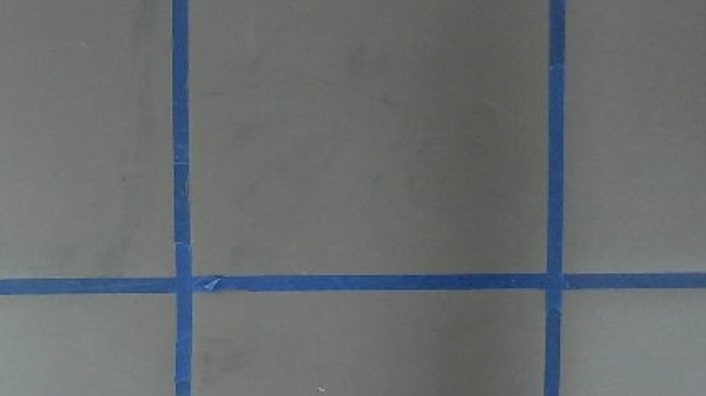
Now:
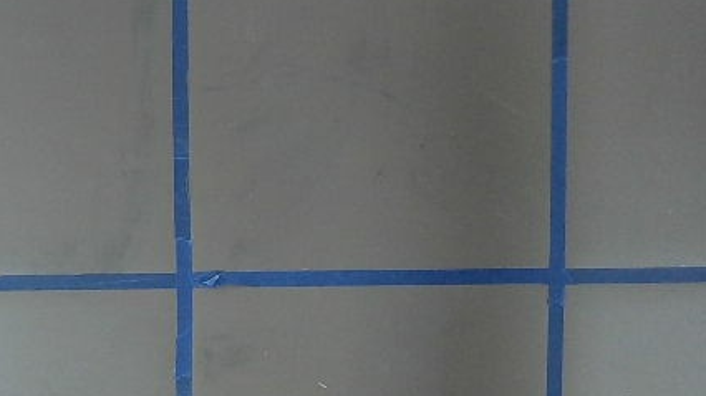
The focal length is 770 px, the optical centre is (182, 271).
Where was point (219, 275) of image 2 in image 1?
[218, 280]
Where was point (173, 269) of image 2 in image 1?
[172, 273]
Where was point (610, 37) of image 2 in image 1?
[607, 44]
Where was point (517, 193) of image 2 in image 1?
[515, 198]
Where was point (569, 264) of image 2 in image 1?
[566, 269]
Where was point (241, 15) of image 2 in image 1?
[240, 21]
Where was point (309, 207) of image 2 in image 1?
[307, 212]
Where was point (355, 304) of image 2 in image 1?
[353, 308]
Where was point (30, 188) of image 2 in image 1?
[31, 192]
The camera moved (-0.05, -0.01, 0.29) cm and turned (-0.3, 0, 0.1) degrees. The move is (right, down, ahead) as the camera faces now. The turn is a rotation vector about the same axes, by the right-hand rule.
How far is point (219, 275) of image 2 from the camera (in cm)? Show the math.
In image 1: (218, 280)
Lens distortion: small
Without the rotation = (218, 280) rotated by (0.3, 0, -0.1) degrees = (218, 276)
Shift in x = 218 - 219 = -1 px, too small to triangulate
Estimated depth ≈ 48.5 cm
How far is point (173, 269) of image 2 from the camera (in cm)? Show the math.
In image 1: (172, 273)
Lens distortion: small
Without the rotation = (172, 273) rotated by (0.3, 0, -0.1) degrees = (172, 269)
Shift in x = 172 - 173 = -1 px, too small to triangulate
Estimated depth ≈ 48.4 cm
